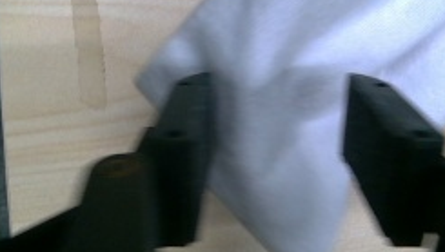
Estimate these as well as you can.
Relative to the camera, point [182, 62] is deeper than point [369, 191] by 4.3 cm.
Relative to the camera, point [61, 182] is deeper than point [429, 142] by 7.8 cm.
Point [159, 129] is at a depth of 8.1 cm.
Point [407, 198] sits 7.7 cm from the camera.
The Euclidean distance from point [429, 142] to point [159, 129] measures 5.3 cm.
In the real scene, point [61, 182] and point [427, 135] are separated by 12.7 cm, point to point.
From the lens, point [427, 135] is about 7.6 cm away.
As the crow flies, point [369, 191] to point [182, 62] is 7.3 cm.
